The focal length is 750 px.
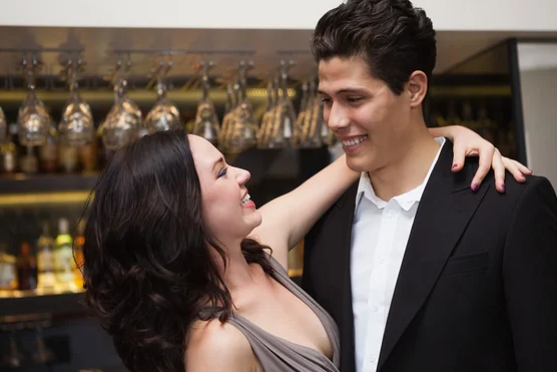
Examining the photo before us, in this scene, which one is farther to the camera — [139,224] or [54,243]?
[54,243]

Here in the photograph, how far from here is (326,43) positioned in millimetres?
1828

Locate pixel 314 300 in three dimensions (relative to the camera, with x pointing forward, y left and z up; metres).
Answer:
(2.03, -0.10, -0.31)

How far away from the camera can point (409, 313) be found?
1.72 m

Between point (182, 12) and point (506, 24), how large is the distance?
3.65 ft

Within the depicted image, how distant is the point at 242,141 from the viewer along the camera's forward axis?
2.75 meters

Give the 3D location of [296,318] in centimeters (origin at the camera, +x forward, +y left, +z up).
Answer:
(189, -4, -33)

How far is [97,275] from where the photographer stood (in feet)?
5.82

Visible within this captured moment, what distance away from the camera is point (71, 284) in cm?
366

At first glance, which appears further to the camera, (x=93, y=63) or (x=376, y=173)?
(x=93, y=63)

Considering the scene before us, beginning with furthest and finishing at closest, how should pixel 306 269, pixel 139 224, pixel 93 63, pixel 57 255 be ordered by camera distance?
pixel 57 255 → pixel 93 63 → pixel 306 269 → pixel 139 224

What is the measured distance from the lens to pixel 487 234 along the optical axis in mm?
1698

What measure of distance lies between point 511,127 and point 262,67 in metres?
0.96

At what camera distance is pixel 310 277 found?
2.12m

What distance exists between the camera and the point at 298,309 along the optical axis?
1.93 metres

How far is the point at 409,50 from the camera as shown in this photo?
1822 millimetres

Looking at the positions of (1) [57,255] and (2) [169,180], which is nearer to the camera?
(2) [169,180]

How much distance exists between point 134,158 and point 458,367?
2.90 feet

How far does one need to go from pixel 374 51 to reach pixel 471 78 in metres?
1.26

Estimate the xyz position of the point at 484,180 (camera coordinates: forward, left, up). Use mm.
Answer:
(1788, -495, 12)

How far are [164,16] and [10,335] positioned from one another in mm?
2156

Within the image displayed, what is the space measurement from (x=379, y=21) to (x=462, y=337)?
77 cm

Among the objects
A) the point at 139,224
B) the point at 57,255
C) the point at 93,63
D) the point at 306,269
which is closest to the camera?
the point at 139,224
